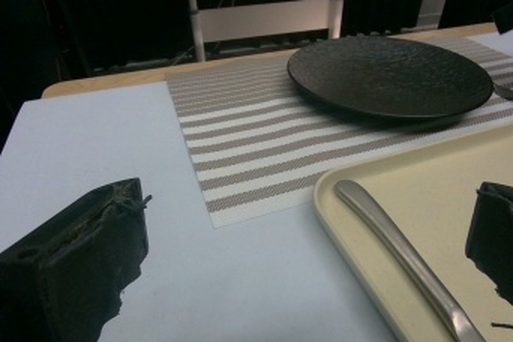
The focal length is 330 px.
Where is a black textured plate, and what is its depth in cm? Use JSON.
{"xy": [383, 77], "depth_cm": 36.5}
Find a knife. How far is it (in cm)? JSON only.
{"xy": [351, 192], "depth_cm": 22.3}
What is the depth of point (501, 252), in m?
0.078
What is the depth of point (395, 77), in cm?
36.5
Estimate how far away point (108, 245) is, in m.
0.070
